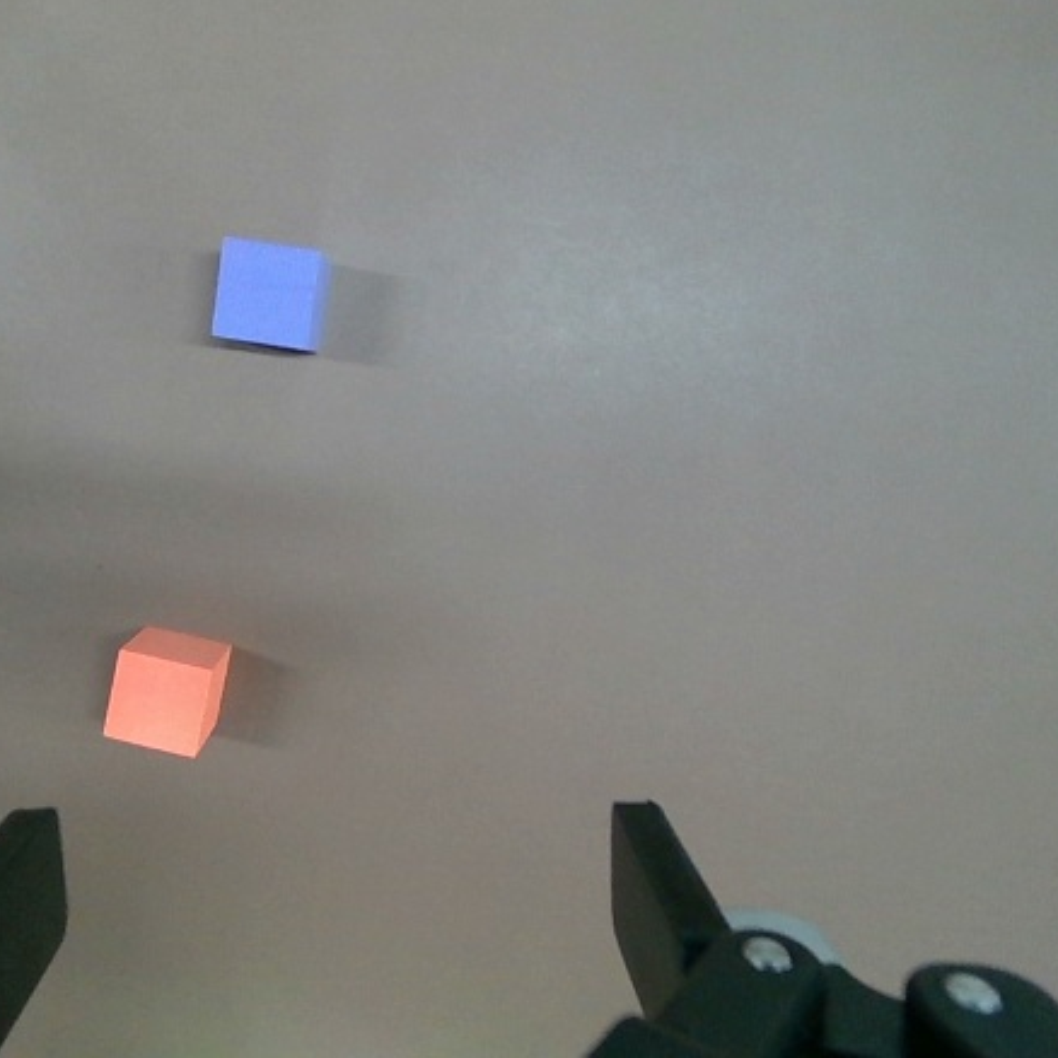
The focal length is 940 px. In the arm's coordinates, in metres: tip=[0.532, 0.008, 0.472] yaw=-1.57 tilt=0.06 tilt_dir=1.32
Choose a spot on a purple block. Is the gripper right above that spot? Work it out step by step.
Purple block: pixel (269, 293)
Spot straight below the gripper: (417, 500)
Offset right in the image ~ -0.086 m
Offset up in the image ~ 0.133 m
Image right, in the arm's axes = (cos(yaw), sin(yaw)) = (cos(-1.57), sin(-1.57)) = (0.001, -1.000)
Image up, in the arm's axes = (-sin(yaw), cos(yaw)) = (1.000, 0.001)
Move = offset right * image right + offset up * image up = -0.086 * (0.001, -1.000) + 0.133 * (1.000, 0.001) = (0.133, 0.086) m
Target = tip + move = (0.532, 0.008) + (0.133, 0.086) = (0.665, 0.094) m
Distance to move = sqrt(0.133**2 + 0.086**2) = 0.158 m
Lined up (within 0.02 m)? 0.158 >= 0.02, so no
